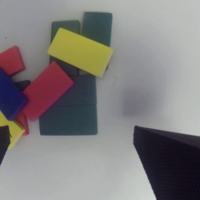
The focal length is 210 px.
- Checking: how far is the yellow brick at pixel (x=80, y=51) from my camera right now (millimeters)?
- The yellow brick at pixel (x=80, y=51) sits about 137 mm away.
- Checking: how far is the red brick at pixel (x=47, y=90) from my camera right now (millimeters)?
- The red brick at pixel (x=47, y=90) sits about 140 mm away.
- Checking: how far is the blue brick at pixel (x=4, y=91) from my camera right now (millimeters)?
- The blue brick at pixel (x=4, y=91) sits about 145 mm away.
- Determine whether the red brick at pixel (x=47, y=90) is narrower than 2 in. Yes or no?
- yes
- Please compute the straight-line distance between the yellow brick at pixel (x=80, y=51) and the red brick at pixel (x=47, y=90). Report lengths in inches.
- Around 1.3 in.
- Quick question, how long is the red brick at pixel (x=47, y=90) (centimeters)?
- It measures roughly 4.3 cm.
